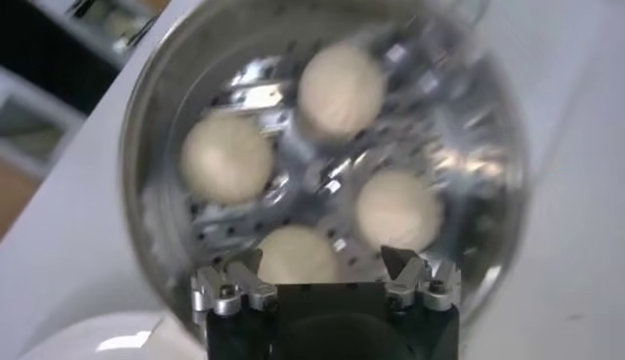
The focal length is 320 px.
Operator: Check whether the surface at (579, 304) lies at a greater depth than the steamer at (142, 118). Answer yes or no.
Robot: Yes
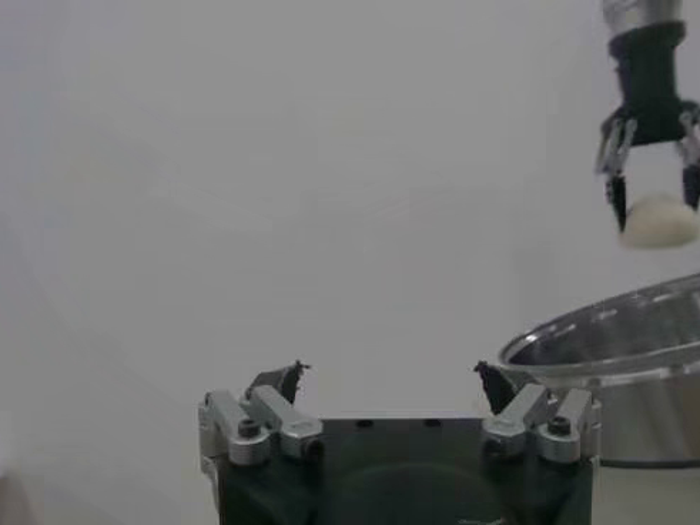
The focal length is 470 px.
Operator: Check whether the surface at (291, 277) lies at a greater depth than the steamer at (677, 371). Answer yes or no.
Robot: Yes
